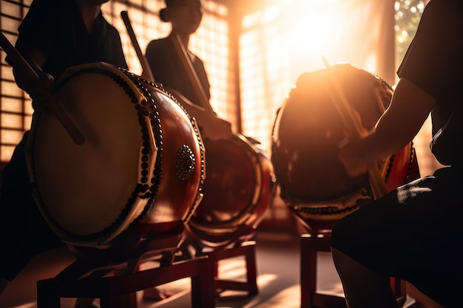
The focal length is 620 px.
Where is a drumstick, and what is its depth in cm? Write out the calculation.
Pixel: (356, 131)
Edges: (322, 56), (382, 195)
Size in pixels = √((382 - 322)² + (195 - 56)²) = 151 px
True size ≈ 40.2 cm
Depth = focal length · true size / size in pixels = 620 · 40.2 / 151 = 165.1 cm
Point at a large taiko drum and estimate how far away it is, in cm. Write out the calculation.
Pixel: (115, 159)
Edges: (94, 64), (131, 233)
Size in pixels = √((131 - 94)² + (233 - 64)²) = 173 px
True size ≈ 49.2 cm
Depth = focal length · true size / size in pixels = 620 · 49.2 / 173 = 176.3 cm
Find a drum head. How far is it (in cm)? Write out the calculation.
Pixel: (90, 164)
Edges: (81, 236), (96, 74)
Size in pixels = √((96 - 81)² + (236 - 74)²) = 163 px
True size ≈ 46.3 cm
Depth = focal length · true size / size in pixels = 620 · 46.3 / 163 = 176.1 cm
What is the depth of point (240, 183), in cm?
237.3
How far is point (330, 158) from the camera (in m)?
1.965
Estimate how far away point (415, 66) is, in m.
1.367
